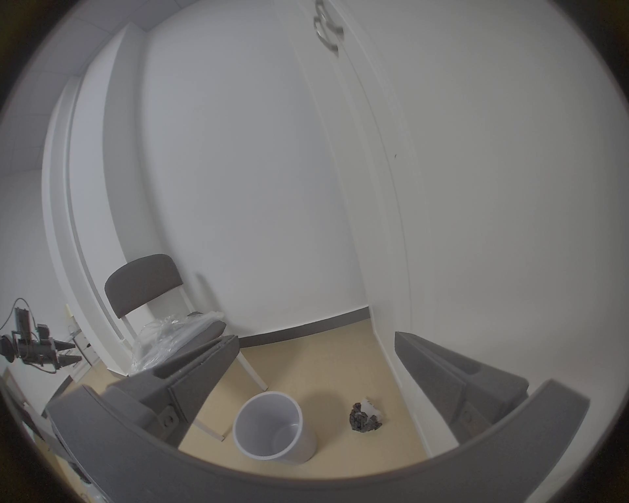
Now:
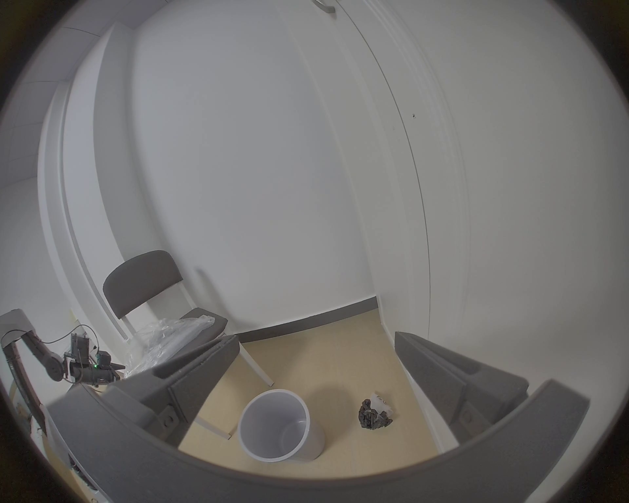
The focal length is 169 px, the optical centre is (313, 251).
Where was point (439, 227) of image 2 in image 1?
[415, 246]
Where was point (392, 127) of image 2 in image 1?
[380, 160]
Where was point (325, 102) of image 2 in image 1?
[326, 125]
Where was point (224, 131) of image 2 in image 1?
[230, 144]
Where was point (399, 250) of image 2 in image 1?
[386, 264]
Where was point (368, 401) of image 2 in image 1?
[358, 404]
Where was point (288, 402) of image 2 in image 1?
[282, 404]
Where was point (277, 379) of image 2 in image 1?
[271, 384]
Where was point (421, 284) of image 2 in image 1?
[403, 294]
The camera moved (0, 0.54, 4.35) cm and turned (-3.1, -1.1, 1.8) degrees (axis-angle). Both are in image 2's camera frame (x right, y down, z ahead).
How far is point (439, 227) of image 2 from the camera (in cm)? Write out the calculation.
In image 1: (415, 246)
Lens distortion: too large to triangulate
Depth by eye: about 16.7 cm
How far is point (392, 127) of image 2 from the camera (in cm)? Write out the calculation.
In image 1: (380, 160)
Lens distortion: too large to triangulate
Depth by eye: about 17.5 cm
